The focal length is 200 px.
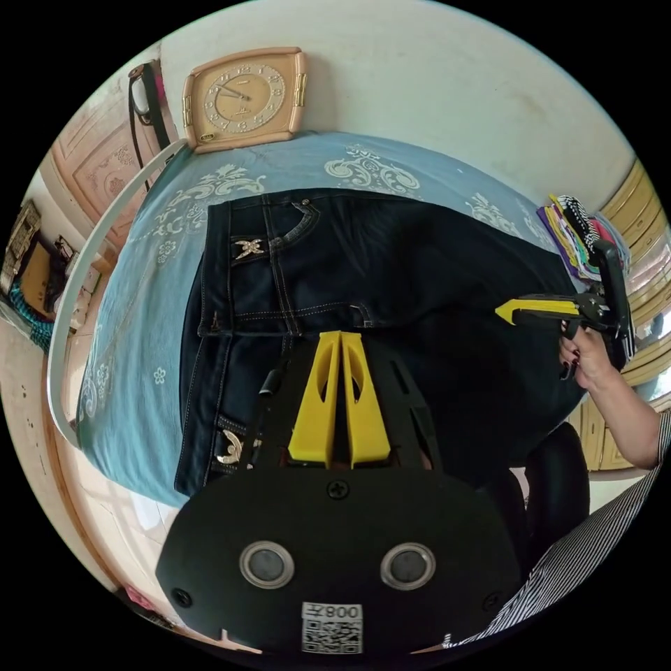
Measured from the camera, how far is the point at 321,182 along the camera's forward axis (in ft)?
1.069

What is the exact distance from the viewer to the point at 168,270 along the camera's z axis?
0.231 m

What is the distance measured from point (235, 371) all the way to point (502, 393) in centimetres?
35.3

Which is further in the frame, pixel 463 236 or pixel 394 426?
pixel 463 236

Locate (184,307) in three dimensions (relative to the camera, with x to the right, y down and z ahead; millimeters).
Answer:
(-212, -45, 219)

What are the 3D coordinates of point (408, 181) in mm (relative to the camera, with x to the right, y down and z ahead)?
(167, -384, 365)

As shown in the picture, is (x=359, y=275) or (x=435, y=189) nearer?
(x=359, y=275)

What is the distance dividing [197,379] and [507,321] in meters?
0.456

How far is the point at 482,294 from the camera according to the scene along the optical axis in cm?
26.4

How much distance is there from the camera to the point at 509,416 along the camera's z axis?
0.212m

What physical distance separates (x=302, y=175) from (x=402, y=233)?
259 mm

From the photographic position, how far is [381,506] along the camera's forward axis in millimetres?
42

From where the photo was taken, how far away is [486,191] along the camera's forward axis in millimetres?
436

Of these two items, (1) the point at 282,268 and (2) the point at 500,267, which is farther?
(2) the point at 500,267

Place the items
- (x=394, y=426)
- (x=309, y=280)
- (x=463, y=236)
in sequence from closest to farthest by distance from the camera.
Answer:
1. (x=394, y=426)
2. (x=309, y=280)
3. (x=463, y=236)

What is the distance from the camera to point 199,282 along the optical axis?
0.206 m

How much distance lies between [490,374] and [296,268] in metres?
0.303

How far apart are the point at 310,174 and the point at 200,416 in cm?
47.3

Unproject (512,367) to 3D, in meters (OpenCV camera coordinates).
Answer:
(0.278, 0.042, 0.239)

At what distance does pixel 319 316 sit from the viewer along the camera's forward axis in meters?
0.209

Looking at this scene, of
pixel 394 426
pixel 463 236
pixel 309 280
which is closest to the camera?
pixel 394 426

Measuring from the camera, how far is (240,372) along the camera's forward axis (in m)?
0.185

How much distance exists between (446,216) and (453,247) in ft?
0.305
